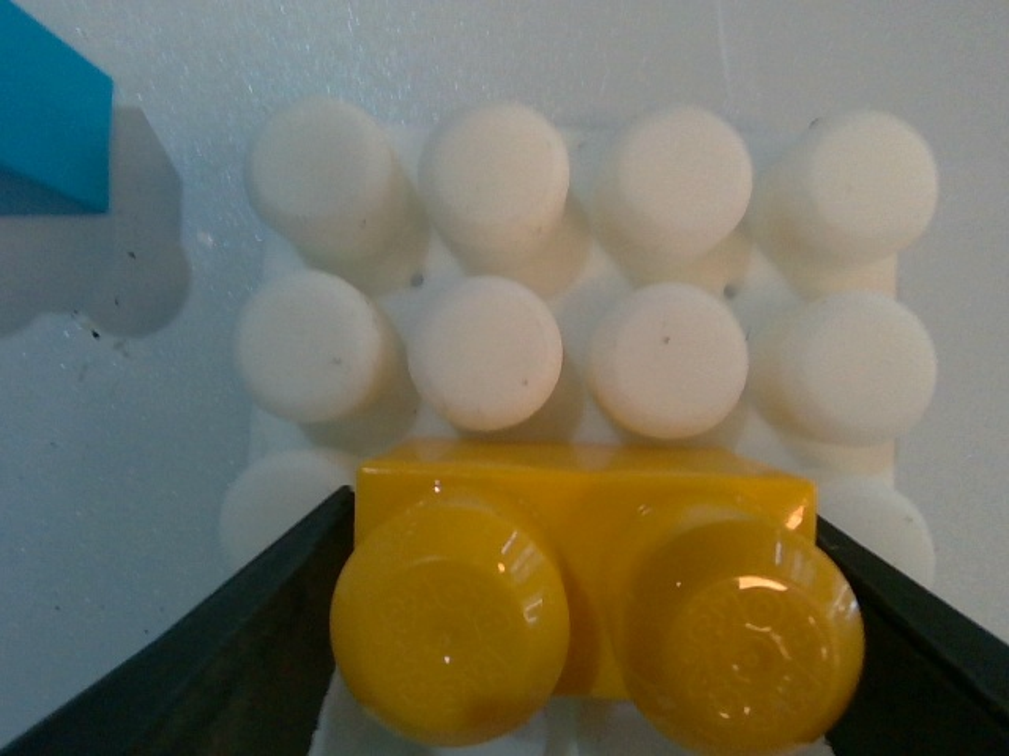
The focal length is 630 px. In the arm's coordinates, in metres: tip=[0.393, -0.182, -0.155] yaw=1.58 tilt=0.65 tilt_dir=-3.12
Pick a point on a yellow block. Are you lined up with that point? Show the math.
Yellow block: pixel (591, 605)
Spot straight below the gripper: (558, 519)
Offset right in the image ≈ 0.002 m
Offset up in the image ≈ -0.010 m
Image right, in the arm's axes = (cos(yaw), sin(yaw)) = (cos(1.58), sin(1.58)) = (-0.009, 1.000)
Image up, in the arm's axes = (-sin(yaw), cos(yaw)) = (-1.000, -0.009)
Move = offset right × image right + offset up × image up = 0.002 × (-0.009, 1.000) + (-0.010) × (-1.000, -0.009) = (0.010, 0.002) m
Goal = tip + move = (0.393, -0.182) + (0.010, 0.002) = (0.403, -0.180) m
Distance to move = √(0.010² + 0.002²) = 0.010 m
Lined up (within 0.02 m)? 0.010 < 0.02, so yes
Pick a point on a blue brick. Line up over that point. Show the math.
Blue brick: pixel (48, 111)
Spot straight below the gripper: (558, 519)
Offset right in the image ≈ -0.090 m
Offset up in the image ≈ 0.068 m
Image right, in the arm's axes = (cos(yaw), sin(yaw)) = (cos(1.58), sin(1.58)) = (-0.009, 1.000)
Image up, in the arm's axes = (-sin(yaw), cos(yaw)) = (-1.000, -0.009)
Move = offset right × image right + offset up × image up = -0.090 × (-0.009, 1.000) + 0.068 × (-1.000, -0.009) = (-0.067, -0.091) m
Goal = tip + move = (0.393, -0.182) + (-0.067, -0.091) = (0.326, -0.273) m
Distance to move = √((-0.067)² + (-0.091)²) = 0.113 m
Lined up before moving (within 0.02 m)? 0.113 ≥ 0.02, so no
